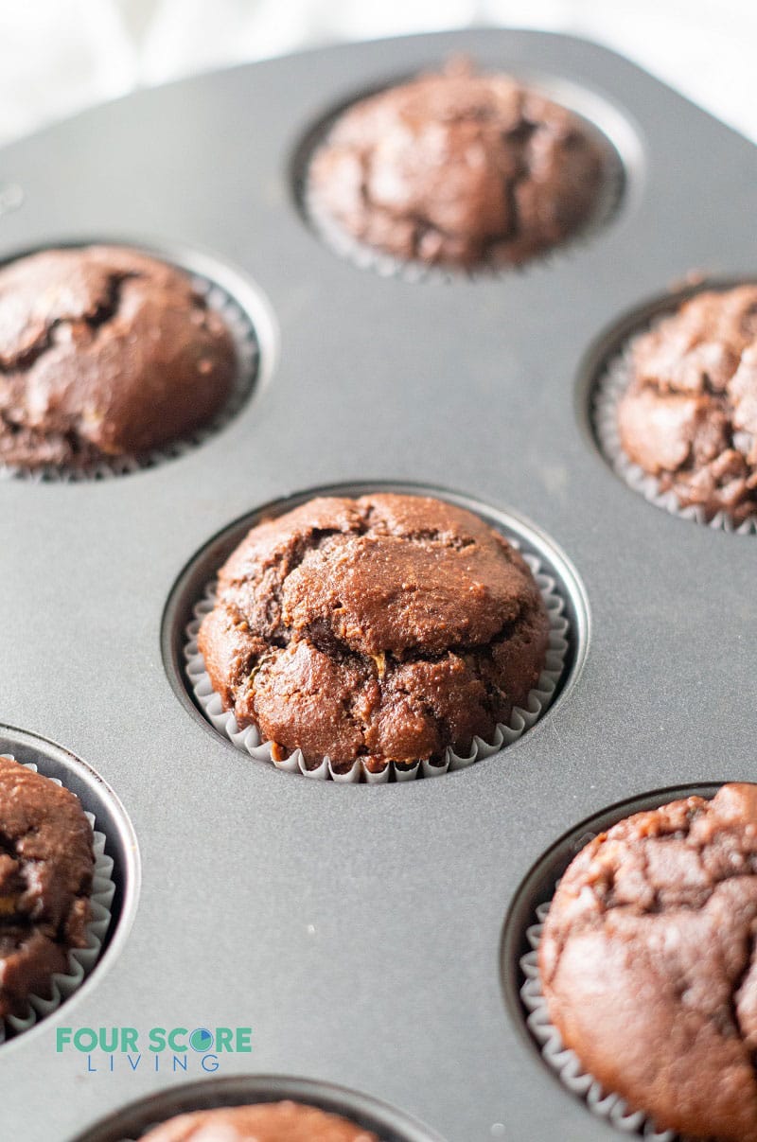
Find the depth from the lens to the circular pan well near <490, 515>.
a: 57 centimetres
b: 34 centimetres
b: 34 centimetres

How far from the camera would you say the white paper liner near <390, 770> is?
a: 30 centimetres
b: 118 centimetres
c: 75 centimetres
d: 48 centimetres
a: 30 centimetres

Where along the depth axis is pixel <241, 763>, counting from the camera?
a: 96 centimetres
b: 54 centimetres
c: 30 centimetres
c: 30 centimetres

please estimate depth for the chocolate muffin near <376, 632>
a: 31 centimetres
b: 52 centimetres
a: 31 centimetres

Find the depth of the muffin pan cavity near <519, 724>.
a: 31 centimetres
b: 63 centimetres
a: 31 centimetres

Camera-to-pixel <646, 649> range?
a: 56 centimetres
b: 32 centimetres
b: 32 centimetres

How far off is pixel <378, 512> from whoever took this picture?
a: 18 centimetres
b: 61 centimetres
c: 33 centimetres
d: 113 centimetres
c: 33 centimetres

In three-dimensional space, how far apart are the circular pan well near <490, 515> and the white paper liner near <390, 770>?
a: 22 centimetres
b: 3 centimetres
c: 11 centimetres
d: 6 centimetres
d: 6 centimetres

